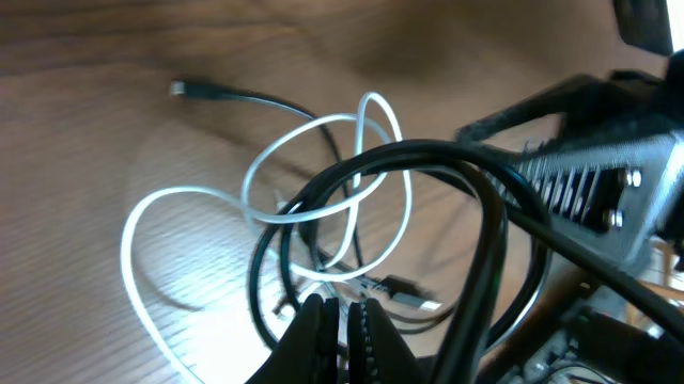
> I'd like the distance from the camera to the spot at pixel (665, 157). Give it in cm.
13.1
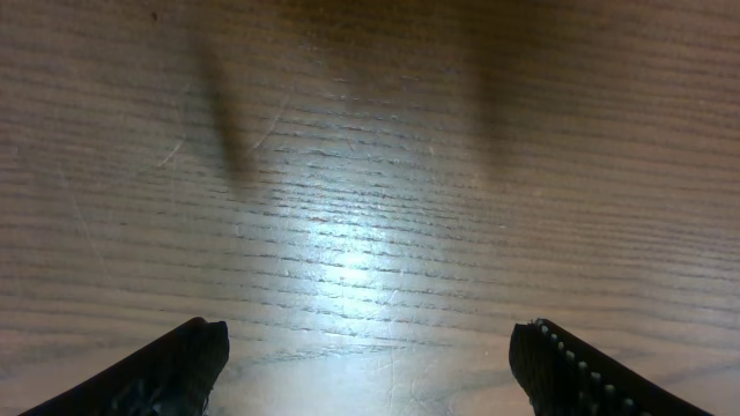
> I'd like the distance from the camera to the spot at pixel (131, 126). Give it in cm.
11.1
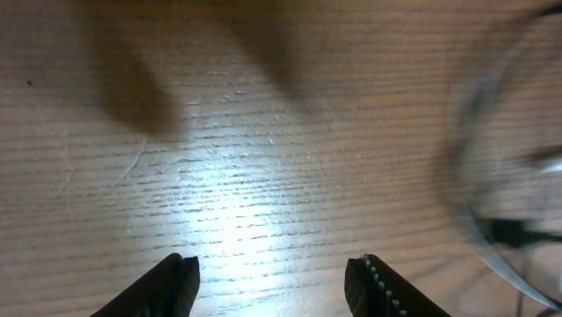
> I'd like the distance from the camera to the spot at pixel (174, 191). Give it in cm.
13.2
